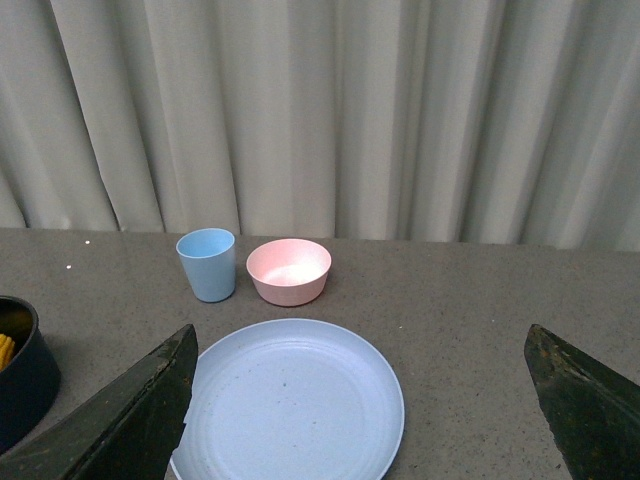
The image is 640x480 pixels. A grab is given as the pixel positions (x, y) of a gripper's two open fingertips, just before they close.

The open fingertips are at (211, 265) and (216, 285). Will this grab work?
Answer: Yes

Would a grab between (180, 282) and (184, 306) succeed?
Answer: No

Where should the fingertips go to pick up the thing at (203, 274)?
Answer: [[174, 278], [244, 267]]

